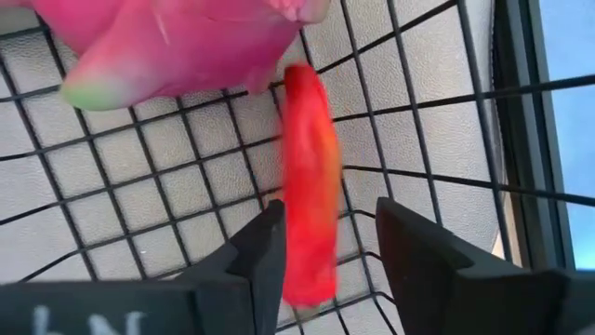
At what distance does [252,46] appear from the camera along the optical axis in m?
0.099

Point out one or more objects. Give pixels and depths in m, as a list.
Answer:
- long red pepper [310,201]: 0.145 m

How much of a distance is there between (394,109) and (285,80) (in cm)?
6.0

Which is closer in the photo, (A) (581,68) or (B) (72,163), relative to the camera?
(B) (72,163)

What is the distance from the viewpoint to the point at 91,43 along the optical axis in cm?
8.6

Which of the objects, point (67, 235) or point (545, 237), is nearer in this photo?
point (67, 235)

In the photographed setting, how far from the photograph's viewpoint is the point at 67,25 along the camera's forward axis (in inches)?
3.26

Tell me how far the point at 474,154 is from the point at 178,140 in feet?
0.587

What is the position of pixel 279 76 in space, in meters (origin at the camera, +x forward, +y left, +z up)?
(0.169, 0.009, 0.050)

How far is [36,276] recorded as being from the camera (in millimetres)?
164

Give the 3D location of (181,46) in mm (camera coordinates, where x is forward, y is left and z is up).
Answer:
(89, 33, 35)

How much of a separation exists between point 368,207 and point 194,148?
4.27 inches

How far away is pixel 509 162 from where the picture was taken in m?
0.189

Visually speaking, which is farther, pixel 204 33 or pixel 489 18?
pixel 489 18

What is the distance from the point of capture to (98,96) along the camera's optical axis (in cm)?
9.0

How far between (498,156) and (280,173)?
5.45 inches

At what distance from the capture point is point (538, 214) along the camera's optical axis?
0.614ft

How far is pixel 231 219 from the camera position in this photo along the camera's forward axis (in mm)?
175
